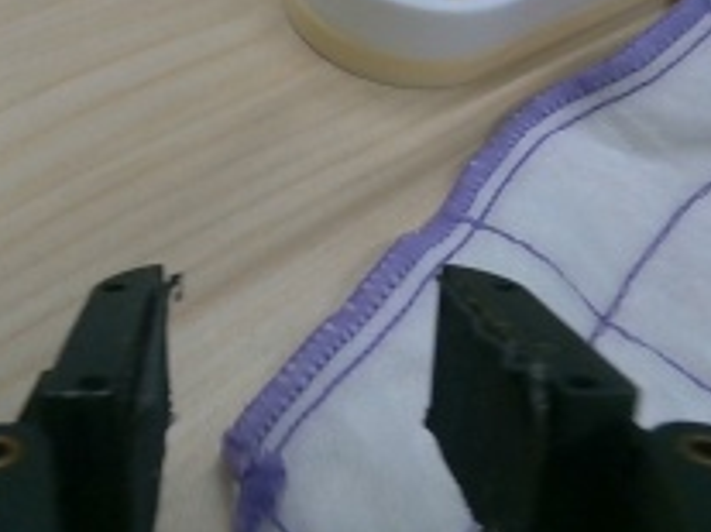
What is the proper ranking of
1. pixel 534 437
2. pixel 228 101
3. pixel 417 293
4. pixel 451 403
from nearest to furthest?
pixel 534 437
pixel 451 403
pixel 417 293
pixel 228 101

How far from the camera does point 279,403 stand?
0.469ft

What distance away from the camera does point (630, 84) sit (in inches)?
8.91

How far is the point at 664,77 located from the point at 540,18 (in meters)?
0.044

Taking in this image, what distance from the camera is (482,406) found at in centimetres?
8.8

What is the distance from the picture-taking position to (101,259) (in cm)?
15.4

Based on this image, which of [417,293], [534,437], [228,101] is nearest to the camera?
[534,437]

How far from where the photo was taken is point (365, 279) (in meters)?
0.164

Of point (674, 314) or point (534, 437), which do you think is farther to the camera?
point (674, 314)

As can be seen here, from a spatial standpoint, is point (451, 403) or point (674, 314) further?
point (674, 314)

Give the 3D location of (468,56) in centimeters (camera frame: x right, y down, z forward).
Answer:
(2.9, -5.5, 20.3)

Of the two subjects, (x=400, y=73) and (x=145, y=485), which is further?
(x=400, y=73)

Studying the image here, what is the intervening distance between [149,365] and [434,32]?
138 mm

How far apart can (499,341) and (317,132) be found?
116 mm

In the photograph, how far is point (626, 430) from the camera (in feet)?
0.249

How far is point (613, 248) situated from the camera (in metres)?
0.186

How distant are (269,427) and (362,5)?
0.361 feet

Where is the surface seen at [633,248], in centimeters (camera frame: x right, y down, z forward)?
(6.4, -0.4, 18.8)

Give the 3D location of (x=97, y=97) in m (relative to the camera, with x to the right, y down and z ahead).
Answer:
(-0.065, -0.043, 0.181)

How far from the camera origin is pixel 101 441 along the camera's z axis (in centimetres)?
7.0

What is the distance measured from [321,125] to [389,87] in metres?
0.026

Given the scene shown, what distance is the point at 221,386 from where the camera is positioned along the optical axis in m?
0.143
